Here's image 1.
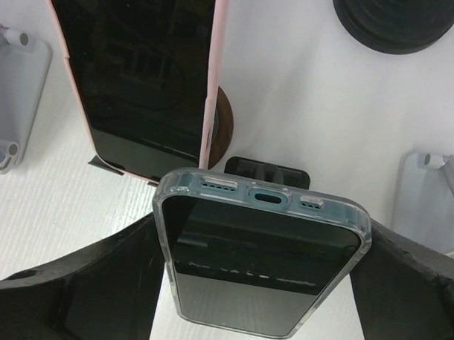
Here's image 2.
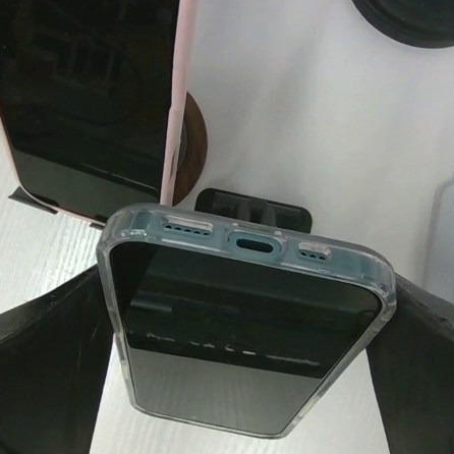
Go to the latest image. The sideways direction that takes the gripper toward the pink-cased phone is left.
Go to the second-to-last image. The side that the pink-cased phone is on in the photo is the left.
